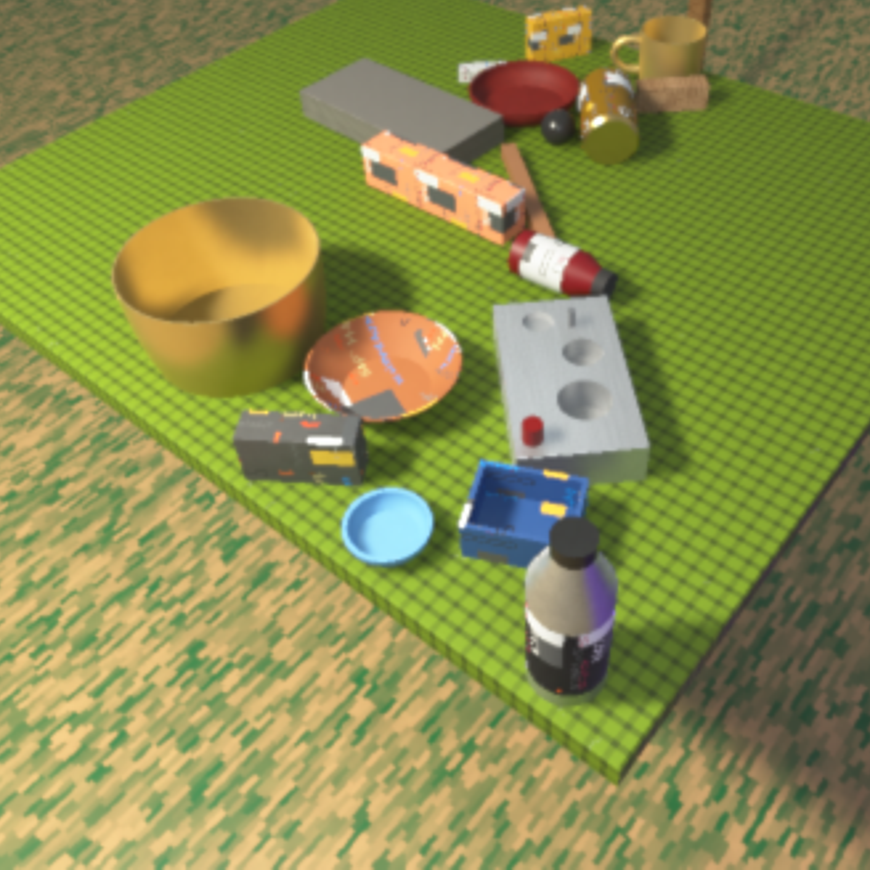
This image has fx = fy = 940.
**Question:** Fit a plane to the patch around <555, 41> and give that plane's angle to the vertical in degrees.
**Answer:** 0

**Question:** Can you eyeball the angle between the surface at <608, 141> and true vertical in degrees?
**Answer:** 0

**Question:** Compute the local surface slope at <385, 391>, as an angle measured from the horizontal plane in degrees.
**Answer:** 0

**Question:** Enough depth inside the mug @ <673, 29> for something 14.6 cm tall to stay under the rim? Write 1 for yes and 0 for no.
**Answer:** 0

